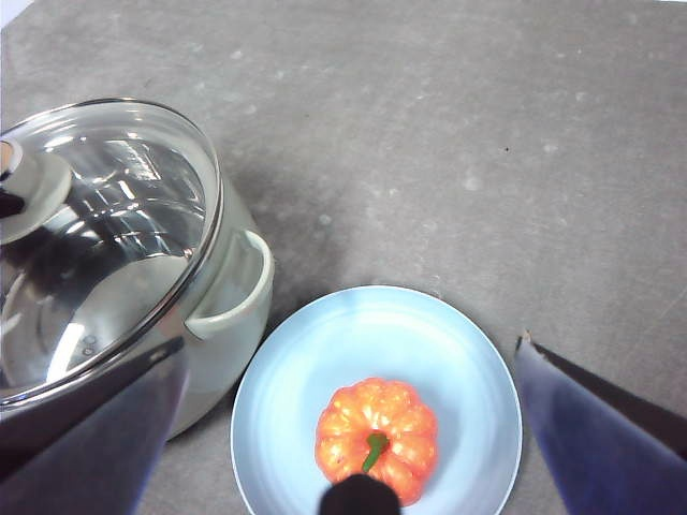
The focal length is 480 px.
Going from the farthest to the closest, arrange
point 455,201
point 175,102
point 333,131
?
point 175,102 > point 333,131 > point 455,201

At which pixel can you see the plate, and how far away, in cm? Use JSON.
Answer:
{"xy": [429, 334], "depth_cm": 38.0}

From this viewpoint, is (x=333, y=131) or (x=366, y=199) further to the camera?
(x=333, y=131)

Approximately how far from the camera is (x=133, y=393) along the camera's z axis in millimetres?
100

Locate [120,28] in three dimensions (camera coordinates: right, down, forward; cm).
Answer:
(-34.1, -33.6, 71.7)

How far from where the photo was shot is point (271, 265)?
29.8 cm

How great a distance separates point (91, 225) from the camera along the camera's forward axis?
41.2cm

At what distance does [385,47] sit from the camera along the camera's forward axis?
606mm

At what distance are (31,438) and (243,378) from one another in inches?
11.44

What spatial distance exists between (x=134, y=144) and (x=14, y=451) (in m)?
0.356

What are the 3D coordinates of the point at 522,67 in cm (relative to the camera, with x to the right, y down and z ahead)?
(19.2, -21.4, 55.0)

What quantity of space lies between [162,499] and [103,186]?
0.249 m

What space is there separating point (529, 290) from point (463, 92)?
255 millimetres

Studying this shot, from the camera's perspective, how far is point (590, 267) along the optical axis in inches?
15.83

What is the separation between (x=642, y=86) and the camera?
1.666 ft

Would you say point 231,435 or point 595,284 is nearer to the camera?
point 231,435

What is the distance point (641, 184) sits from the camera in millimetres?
441

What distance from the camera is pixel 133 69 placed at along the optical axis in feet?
2.135
